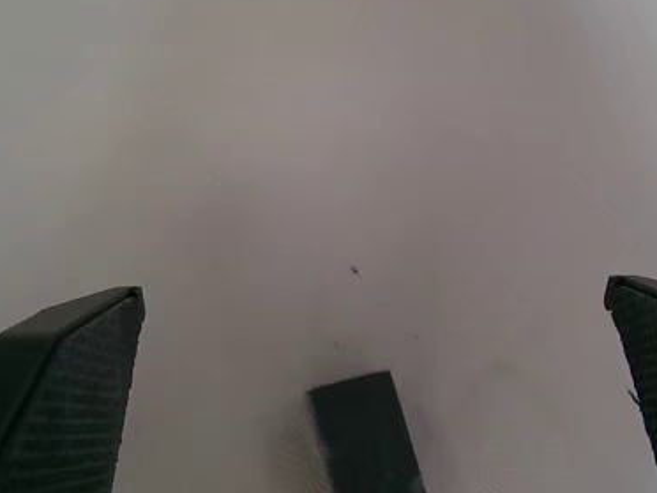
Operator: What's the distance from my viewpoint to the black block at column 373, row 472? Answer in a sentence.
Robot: The z-distance from the camera to the black block at column 373, row 472 is 110 mm.
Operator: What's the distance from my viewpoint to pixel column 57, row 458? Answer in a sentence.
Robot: The z-distance from the camera to pixel column 57, row 458 is 70 mm.
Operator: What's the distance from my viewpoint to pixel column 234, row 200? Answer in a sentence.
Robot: The z-distance from the camera to pixel column 234, row 200 is 134 mm.
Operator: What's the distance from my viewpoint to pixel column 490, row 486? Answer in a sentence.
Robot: The z-distance from the camera to pixel column 490, row 486 is 113 mm.
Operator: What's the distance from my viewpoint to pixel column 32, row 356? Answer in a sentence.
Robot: The z-distance from the camera to pixel column 32, row 356 is 71 mm.
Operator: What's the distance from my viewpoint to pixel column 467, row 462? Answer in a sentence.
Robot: The z-distance from the camera to pixel column 467, row 462 is 115 mm.
